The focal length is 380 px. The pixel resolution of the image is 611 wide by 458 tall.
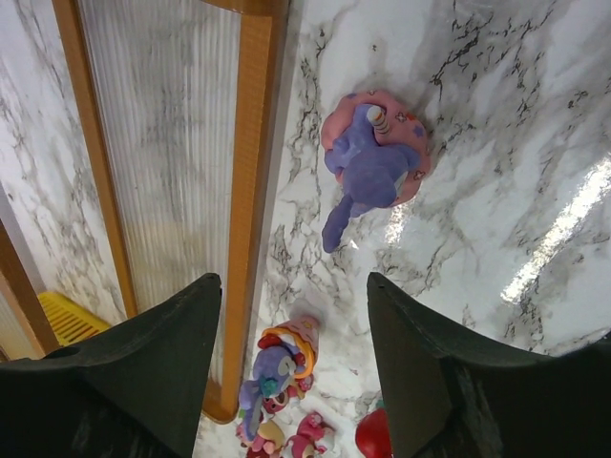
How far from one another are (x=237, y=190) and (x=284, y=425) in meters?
0.352

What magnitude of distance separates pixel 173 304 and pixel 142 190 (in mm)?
291

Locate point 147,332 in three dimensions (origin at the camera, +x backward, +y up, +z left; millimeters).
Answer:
(-87, -24, 38)

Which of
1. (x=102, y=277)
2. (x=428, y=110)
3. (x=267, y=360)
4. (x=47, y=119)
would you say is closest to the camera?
(x=428, y=110)

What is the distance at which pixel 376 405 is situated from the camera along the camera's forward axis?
13.81 inches

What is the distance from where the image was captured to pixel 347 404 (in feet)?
1.230

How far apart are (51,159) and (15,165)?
0.112 meters

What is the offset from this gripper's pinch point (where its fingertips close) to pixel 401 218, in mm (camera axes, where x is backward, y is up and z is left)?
(-85, 27, -64)

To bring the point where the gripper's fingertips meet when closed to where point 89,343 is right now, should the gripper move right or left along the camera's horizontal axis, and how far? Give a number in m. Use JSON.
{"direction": "left", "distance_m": 0.042}

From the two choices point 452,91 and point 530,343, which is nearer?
point 452,91

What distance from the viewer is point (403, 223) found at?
23.4cm

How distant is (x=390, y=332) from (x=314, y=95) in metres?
0.162

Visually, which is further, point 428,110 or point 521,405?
point 428,110

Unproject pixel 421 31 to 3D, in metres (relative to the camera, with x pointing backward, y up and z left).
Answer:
(-0.176, 0.094, -0.054)

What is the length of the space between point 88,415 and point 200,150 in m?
0.256

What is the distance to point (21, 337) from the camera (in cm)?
20.4

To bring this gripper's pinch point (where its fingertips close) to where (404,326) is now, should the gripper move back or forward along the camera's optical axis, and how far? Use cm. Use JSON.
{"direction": "back", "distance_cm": 6.0}

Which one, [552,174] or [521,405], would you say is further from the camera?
[552,174]

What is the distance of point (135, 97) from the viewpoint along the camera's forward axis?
0.299 meters

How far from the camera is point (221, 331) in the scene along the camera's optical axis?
16.91 inches

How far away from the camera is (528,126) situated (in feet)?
0.565

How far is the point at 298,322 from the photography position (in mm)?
307

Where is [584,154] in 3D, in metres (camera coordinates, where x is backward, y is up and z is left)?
(-0.167, 0.035, -0.124)

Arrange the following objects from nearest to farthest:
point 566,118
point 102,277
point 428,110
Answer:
1. point 566,118
2. point 428,110
3. point 102,277

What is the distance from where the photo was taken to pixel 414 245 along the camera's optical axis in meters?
0.238

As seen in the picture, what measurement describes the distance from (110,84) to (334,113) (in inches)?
8.11

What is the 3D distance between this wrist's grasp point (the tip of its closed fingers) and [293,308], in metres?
0.197
